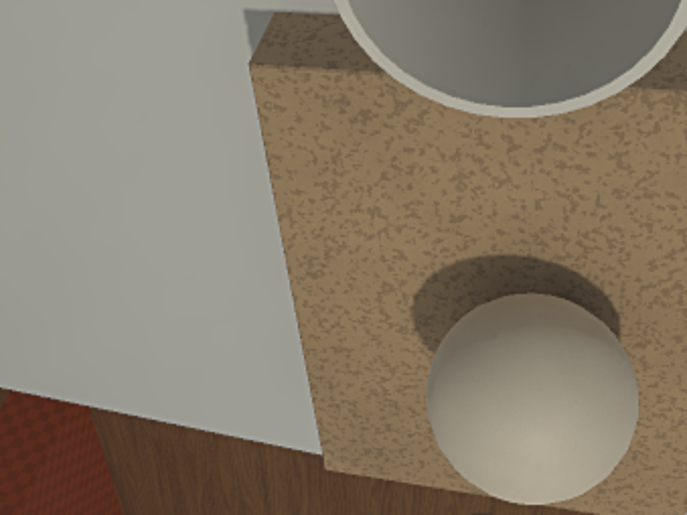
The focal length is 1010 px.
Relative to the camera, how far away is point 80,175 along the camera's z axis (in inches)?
17.38

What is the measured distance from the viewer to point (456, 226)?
363mm

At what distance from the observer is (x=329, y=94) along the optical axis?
0.33 metres

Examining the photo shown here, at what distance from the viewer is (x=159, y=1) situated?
14.31 inches

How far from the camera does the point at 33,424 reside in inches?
66.38

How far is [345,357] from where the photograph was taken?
0.44 metres

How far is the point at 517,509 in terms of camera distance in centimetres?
169.5

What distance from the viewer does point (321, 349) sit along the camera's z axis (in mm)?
436
